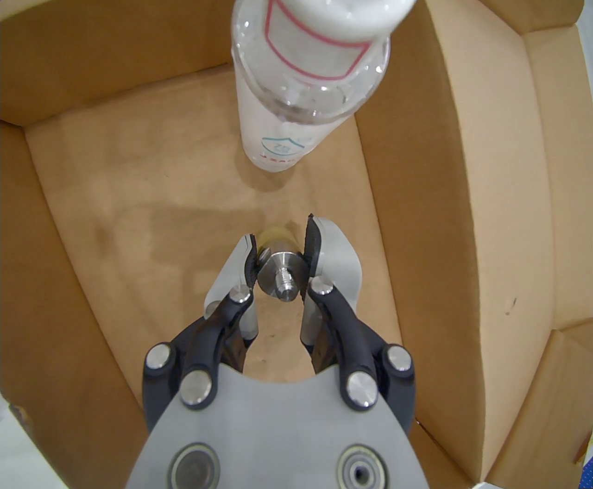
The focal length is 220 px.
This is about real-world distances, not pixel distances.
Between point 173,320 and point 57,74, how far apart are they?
0.492ft

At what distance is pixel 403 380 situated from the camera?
64mm

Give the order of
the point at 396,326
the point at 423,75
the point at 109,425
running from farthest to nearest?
1. the point at 396,326
2. the point at 109,425
3. the point at 423,75

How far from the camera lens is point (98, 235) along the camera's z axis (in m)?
0.134

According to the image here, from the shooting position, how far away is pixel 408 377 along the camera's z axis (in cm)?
6.4

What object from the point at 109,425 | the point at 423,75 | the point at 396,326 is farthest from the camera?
the point at 396,326

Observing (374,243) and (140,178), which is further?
(374,243)

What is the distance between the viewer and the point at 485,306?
0.352 feet

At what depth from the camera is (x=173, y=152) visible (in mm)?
135

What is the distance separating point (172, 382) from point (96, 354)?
0.368 feet

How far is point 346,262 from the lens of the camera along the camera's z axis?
100mm

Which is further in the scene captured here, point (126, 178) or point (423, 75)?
point (126, 178)

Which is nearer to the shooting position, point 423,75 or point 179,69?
point 423,75

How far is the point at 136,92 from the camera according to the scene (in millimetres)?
127

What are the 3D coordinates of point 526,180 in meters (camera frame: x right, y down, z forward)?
(0.171, -0.040, 0.145)

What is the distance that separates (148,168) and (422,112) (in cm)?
15.5

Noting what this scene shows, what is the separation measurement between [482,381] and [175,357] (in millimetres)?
161

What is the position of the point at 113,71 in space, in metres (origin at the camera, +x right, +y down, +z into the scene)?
(-0.092, -0.086, 0.107)

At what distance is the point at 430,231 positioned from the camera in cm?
12.1

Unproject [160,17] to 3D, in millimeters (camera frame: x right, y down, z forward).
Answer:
(-56, -95, 88)

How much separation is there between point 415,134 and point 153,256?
169 millimetres

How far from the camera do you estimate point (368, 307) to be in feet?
0.566

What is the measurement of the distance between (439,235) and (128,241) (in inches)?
7.27
